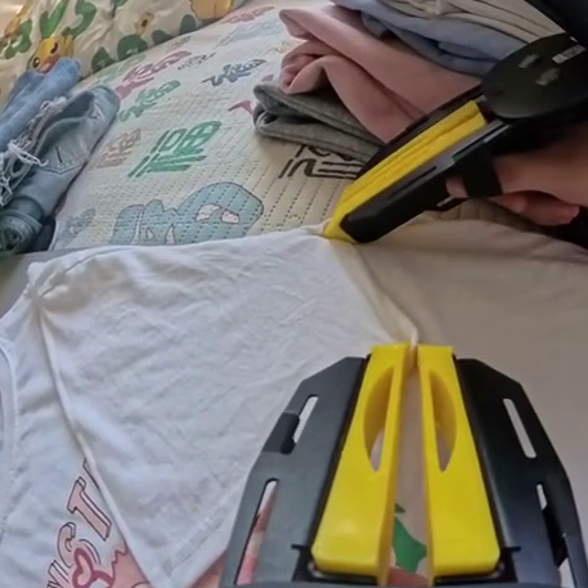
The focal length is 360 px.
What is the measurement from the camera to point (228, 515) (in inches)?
7.01

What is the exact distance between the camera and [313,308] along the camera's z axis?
238 millimetres

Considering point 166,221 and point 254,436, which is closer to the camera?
point 254,436

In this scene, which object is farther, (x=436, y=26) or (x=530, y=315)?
(x=436, y=26)

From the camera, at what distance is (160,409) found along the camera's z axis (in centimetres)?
23.3

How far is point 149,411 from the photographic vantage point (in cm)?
23.6

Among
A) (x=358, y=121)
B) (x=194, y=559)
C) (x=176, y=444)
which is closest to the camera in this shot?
(x=194, y=559)

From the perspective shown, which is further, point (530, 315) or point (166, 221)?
point (166, 221)

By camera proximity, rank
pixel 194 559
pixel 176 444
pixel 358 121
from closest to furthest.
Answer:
pixel 194 559 < pixel 176 444 < pixel 358 121

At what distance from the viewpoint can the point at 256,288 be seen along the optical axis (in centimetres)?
26.2

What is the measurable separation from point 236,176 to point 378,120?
153mm

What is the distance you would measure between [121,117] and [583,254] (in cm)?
71.4

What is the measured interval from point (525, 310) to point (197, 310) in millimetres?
228

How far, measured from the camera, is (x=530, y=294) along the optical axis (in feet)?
0.649

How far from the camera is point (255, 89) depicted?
0.358m

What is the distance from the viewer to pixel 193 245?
30.0cm

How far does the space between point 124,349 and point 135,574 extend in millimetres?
161

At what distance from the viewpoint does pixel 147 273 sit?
30.7 centimetres

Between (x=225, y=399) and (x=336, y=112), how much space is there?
278 mm

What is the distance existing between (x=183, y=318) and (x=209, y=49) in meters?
0.708

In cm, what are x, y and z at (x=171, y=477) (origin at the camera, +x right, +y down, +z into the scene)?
(-8.1, 10.7, 20.3)

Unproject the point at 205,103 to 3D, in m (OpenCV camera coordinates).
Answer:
(-0.146, -0.281, 0.512)

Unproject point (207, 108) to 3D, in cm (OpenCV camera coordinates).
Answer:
(-13.8, -26.6, 50.0)
